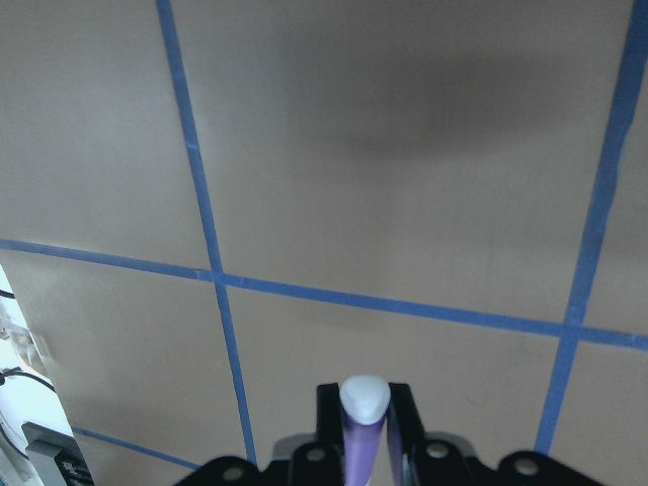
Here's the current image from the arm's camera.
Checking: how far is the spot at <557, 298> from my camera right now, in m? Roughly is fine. Around 0.27 m
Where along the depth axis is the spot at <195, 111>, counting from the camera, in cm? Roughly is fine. Around 29 cm
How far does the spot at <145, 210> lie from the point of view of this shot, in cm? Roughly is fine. Around 34 cm
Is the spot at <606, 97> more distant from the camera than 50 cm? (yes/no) No
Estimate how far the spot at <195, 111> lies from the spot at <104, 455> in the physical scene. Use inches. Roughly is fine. Around 17 in
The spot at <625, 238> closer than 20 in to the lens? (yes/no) Yes
